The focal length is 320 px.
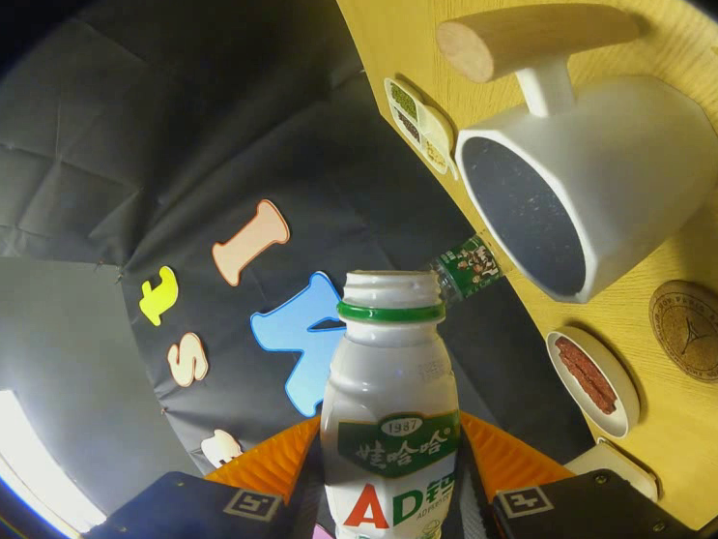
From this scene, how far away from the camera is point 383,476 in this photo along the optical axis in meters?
0.086

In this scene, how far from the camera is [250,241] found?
3.060 ft

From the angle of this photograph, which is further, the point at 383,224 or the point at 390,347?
the point at 383,224

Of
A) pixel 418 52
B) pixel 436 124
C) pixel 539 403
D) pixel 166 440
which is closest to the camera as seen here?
pixel 418 52

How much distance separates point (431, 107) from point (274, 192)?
2.139 feet

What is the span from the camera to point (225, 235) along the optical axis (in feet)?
3.187

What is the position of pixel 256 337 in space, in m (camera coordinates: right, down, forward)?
(-0.303, 0.220, 0.875)

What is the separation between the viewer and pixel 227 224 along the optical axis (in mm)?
976

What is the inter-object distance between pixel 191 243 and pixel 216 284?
0.227m

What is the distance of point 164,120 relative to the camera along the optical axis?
2.401 ft

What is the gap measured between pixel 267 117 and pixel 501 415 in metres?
1.172

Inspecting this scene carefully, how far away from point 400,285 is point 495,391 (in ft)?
2.298

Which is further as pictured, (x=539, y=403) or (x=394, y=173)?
(x=394, y=173)

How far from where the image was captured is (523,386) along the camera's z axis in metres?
0.624

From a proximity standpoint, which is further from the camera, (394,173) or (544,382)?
(394,173)

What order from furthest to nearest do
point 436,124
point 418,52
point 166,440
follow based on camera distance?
point 166,440
point 436,124
point 418,52

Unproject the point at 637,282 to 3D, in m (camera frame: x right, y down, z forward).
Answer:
(0.226, 0.007, 0.185)

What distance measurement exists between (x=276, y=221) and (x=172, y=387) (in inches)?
32.15

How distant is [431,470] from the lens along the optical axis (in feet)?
0.299

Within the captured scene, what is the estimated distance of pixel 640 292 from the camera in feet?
0.609

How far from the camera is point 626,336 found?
23.2cm

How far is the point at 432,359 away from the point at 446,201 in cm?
73.5

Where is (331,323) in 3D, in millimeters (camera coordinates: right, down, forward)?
(-72, 159, 808)
